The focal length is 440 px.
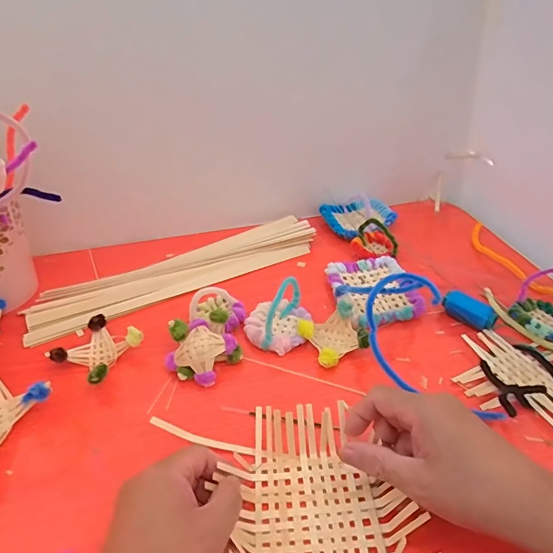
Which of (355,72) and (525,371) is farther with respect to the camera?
(355,72)

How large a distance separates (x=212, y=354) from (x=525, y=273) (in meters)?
0.388

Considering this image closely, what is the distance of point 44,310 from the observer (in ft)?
1.567

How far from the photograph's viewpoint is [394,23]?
0.553 m

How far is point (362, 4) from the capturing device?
561 mm

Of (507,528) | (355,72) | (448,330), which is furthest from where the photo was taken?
(355,72)

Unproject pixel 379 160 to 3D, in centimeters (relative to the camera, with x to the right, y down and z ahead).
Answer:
(15.8, -17.8, 68.0)

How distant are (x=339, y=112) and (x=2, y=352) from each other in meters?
0.527

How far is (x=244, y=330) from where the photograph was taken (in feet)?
1.504

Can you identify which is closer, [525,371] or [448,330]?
[525,371]

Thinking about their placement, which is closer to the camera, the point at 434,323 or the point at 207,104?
the point at 434,323

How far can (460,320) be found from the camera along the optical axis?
1.537ft

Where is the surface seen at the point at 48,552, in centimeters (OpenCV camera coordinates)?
(-15.8, 19.0, 30.5)

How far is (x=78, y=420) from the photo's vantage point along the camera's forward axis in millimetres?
388

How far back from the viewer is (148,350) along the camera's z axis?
44.6 cm

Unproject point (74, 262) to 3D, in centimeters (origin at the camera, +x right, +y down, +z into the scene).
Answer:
(-26.0, -1.8, 56.9)

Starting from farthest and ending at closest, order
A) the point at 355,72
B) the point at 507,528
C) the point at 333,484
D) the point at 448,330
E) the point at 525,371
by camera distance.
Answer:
the point at 355,72, the point at 448,330, the point at 525,371, the point at 333,484, the point at 507,528

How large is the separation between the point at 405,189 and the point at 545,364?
365 millimetres

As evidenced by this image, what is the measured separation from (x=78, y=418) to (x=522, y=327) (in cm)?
44.1

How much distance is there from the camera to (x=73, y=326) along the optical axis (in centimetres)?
47.2

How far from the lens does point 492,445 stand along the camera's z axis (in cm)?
27.1

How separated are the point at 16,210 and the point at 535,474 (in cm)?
50.3

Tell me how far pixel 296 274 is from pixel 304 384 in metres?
0.163
